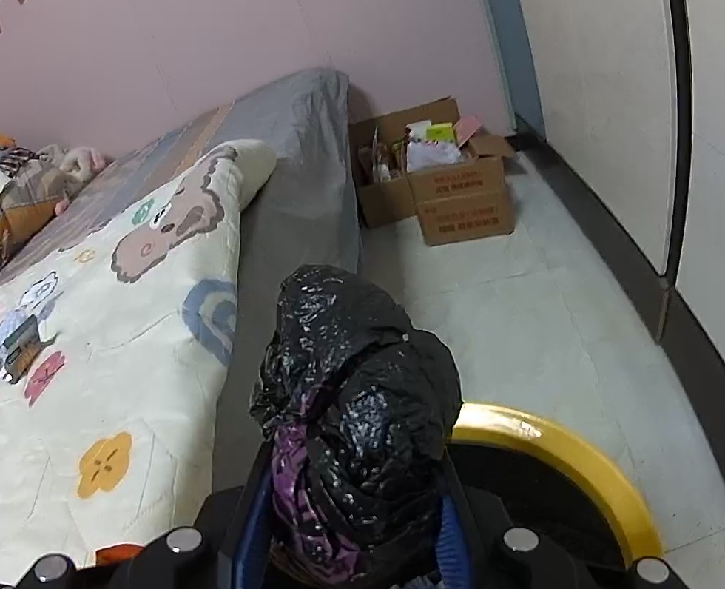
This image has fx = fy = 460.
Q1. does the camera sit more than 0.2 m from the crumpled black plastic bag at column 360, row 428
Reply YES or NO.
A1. NO

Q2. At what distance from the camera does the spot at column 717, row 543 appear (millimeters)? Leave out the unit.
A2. 516

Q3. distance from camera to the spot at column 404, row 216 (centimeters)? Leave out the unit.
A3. 154.8

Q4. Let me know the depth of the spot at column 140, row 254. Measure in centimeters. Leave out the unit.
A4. 50.8

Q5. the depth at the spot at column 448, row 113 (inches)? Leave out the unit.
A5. 65.8

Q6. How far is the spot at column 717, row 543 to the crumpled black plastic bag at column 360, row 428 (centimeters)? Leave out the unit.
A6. 84.9

